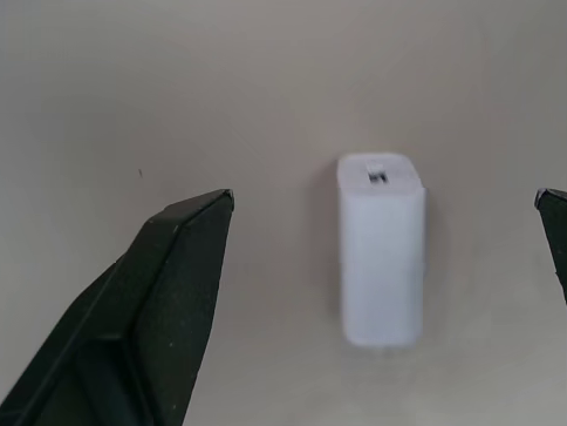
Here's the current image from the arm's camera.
Determine the physical width of the charger at pixel (382,250).
Options: 23mm | 44mm | 12mm
23mm
What is the longest measurement of the charger at pixel (382,250)?
Options: 55mm | 29mm
55mm
